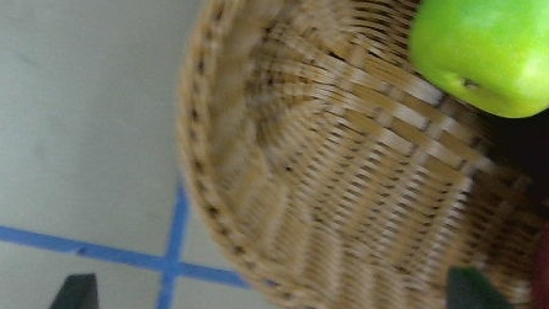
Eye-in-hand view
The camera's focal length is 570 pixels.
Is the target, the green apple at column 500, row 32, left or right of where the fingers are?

Right

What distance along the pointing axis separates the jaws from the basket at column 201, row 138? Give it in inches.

~4.7 inches

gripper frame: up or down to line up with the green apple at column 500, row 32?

Up

